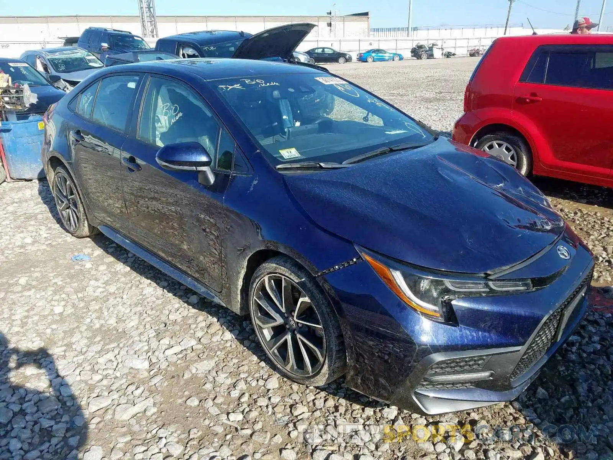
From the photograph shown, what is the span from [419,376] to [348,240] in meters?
0.68

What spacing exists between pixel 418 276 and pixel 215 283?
1410 millimetres

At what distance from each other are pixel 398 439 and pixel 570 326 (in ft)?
3.56

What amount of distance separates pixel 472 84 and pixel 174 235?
4172 millimetres

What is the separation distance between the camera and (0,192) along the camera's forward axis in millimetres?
6348

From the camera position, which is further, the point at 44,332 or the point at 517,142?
the point at 517,142

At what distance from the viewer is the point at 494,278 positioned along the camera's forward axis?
6.95ft

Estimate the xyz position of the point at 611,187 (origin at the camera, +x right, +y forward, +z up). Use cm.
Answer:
(311, 489, 44)

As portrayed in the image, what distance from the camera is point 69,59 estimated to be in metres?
12.5

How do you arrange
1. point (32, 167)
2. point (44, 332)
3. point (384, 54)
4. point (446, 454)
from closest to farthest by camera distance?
point (446, 454)
point (44, 332)
point (32, 167)
point (384, 54)

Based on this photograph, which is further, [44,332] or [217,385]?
[44,332]

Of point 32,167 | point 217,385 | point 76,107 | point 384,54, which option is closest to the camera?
point 217,385

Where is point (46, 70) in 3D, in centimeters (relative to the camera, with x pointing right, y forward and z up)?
(-673, 1239, 412)

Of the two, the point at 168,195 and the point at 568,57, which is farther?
the point at 568,57

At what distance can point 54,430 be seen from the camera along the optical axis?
96.9 inches

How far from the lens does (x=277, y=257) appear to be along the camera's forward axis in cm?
256

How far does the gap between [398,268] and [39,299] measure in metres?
2.99

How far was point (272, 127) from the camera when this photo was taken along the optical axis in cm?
297

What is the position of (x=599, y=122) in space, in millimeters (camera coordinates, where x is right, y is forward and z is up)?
(2870, 4691, 1048)

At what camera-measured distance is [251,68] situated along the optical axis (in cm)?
348

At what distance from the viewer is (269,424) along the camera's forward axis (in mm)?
2467

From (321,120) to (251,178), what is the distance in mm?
869

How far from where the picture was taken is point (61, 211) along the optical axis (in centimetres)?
488
